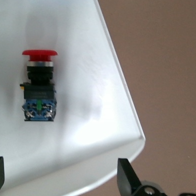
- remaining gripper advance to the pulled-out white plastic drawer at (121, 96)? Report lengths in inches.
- ~3.3 inches.
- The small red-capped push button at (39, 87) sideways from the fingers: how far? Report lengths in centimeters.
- Left by 2.7 centimeters.
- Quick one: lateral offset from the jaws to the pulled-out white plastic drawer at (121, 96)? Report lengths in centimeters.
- Right by 7.0 centimeters.
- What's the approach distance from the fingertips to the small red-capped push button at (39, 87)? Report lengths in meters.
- ~0.052 meters.
